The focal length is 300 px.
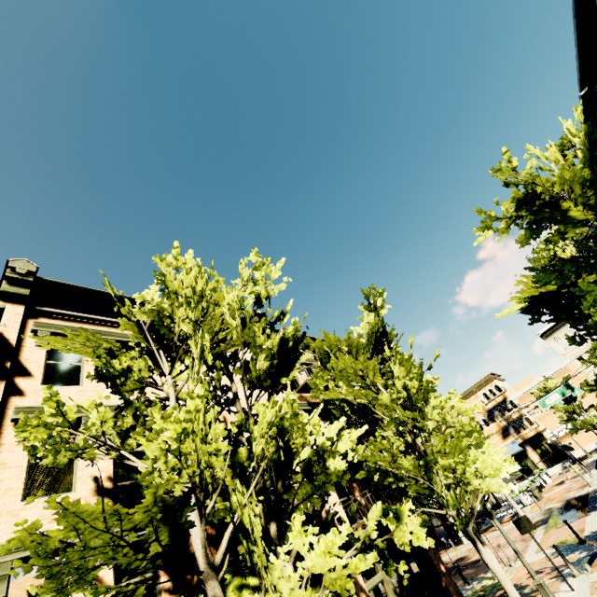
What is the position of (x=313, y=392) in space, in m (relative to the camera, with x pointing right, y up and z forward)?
(0.61, -3.71, 11.81)

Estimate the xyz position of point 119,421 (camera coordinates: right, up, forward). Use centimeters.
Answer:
(-385, -264, 643)

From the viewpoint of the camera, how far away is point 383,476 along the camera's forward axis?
10531 mm

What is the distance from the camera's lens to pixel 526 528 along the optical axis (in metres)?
10.3

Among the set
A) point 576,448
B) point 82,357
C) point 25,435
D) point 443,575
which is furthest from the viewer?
point 576,448

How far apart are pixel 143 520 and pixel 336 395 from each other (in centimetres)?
852

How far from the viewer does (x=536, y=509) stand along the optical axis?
2256cm

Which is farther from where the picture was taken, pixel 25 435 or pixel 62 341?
pixel 62 341

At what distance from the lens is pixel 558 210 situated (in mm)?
8773

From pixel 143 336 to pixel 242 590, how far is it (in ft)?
19.8

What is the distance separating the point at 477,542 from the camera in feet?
29.2

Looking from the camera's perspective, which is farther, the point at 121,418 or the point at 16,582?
the point at 16,582

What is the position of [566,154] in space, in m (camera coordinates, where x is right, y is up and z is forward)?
(9.23, 4.96, 10.27)

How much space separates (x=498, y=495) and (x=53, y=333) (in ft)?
50.6

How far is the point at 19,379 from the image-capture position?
27.0ft

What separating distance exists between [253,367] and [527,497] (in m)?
31.6

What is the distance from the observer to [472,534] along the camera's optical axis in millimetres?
9039

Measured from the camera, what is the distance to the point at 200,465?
12.5 ft

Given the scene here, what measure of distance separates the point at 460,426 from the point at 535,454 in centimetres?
4097

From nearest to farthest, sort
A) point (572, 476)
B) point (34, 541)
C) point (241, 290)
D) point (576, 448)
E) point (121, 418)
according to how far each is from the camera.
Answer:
point (34, 541) → point (121, 418) → point (241, 290) → point (572, 476) → point (576, 448)

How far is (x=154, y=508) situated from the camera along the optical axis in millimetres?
3711

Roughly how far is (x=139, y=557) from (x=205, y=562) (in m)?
1.09

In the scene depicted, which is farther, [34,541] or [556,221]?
[556,221]
